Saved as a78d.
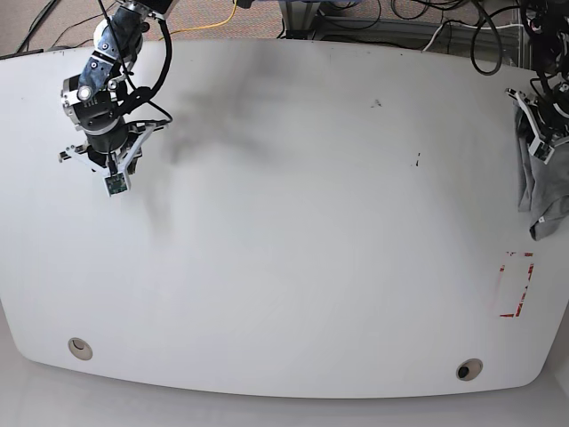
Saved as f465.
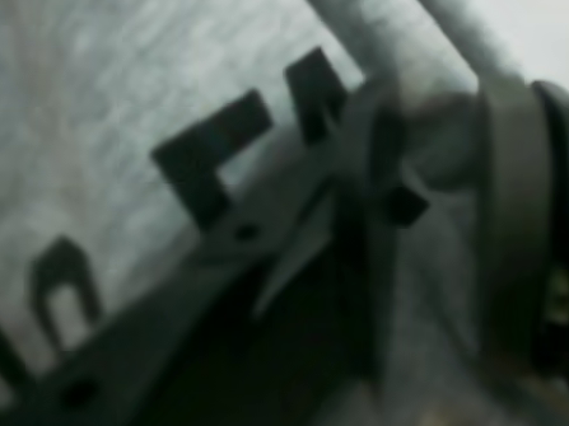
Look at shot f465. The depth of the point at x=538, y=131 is 3.5 inches.
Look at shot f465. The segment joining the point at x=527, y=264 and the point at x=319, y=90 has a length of 2.1 inches.
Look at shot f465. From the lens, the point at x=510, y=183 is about 3.4 inches away.
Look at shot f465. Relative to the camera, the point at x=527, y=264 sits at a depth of 3.5 inches.
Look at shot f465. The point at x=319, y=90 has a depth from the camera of 4.9 inches.
